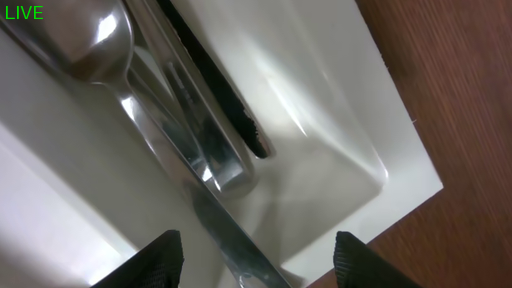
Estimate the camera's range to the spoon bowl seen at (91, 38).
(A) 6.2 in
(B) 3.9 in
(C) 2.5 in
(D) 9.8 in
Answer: (B) 3.9 in
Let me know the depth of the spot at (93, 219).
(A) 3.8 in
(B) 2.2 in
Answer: (A) 3.8 in
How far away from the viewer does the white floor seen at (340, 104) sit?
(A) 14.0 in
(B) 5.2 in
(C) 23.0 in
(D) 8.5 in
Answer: (B) 5.2 in
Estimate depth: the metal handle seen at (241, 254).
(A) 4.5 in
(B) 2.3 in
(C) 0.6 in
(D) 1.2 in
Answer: (A) 4.5 in
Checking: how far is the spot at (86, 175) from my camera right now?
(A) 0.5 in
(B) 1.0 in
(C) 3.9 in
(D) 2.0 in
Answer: (C) 3.9 in
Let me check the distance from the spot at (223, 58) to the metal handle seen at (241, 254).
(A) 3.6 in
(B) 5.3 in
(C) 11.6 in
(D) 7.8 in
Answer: (A) 3.6 in
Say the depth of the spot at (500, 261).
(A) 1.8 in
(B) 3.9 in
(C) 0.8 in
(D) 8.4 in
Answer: (D) 8.4 in
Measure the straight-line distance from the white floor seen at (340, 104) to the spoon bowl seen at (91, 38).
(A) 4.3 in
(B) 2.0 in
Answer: (A) 4.3 in
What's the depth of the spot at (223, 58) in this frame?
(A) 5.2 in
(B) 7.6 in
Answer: (A) 5.2 in
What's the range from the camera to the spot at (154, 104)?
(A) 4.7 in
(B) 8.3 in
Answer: (A) 4.7 in
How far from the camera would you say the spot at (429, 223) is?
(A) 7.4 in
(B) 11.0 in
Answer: (A) 7.4 in
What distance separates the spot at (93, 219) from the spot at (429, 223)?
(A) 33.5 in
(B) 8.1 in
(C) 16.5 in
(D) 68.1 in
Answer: (B) 8.1 in
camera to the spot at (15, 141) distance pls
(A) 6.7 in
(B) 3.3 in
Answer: (B) 3.3 in
